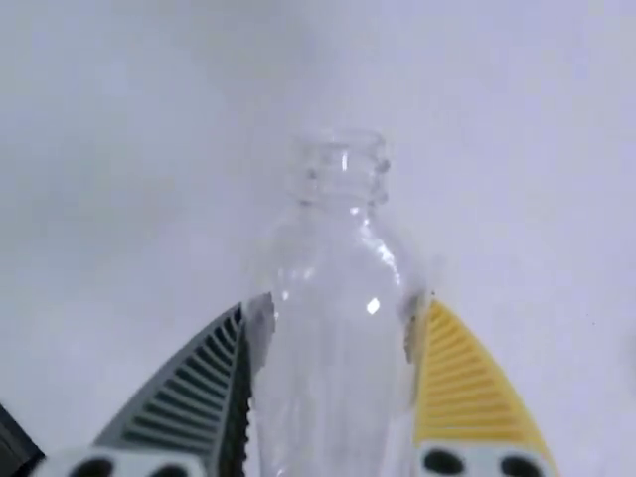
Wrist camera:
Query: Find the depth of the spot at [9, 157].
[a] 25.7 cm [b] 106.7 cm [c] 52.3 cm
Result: a
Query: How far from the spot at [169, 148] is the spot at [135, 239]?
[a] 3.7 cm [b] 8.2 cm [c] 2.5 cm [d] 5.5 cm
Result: d
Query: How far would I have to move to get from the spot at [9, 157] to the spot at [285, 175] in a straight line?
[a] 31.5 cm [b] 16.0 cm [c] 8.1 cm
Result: b
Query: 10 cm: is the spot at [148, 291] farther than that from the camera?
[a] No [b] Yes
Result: b
